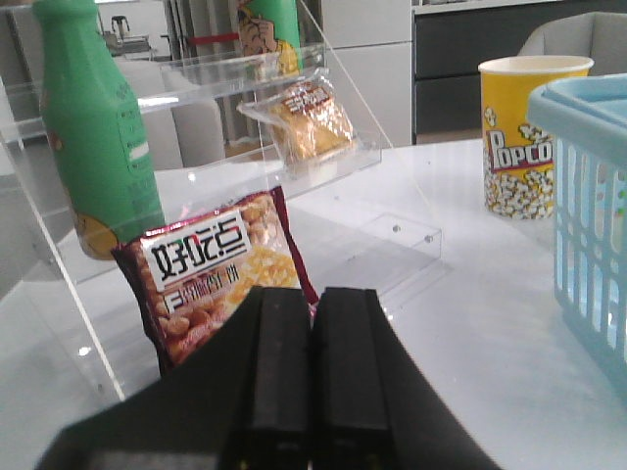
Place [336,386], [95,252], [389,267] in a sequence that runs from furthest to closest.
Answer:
[389,267] > [95,252] > [336,386]

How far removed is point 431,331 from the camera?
410 millimetres

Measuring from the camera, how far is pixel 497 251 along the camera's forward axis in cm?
52.8

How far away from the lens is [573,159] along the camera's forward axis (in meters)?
0.336

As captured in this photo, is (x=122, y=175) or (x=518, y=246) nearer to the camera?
(x=122, y=175)

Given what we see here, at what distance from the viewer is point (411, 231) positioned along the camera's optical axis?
1.937 feet

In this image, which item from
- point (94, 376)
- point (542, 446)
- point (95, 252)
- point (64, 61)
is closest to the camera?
point (542, 446)

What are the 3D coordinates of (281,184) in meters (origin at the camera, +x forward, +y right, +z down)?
(0.453, -0.031, -0.027)

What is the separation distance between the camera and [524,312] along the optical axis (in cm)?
42.3

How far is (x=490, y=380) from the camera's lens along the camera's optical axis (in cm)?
35.4

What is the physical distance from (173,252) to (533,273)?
1.139 feet

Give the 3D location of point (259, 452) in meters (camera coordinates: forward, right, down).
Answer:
(0.072, -0.008, 0.036)

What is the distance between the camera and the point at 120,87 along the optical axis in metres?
0.344

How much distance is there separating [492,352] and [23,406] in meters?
0.368

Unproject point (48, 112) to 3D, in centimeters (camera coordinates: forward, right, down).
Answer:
(33.0, -18.1, -6.9)

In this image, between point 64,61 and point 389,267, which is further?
point 389,267

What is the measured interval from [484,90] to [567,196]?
24.0 centimetres

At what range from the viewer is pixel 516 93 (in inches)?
20.77

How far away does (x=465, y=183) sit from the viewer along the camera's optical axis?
721 mm

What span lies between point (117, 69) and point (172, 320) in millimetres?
184

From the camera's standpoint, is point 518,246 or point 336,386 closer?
point 336,386

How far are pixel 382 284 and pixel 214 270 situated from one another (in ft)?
0.637

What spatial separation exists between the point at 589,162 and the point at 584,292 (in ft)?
0.354
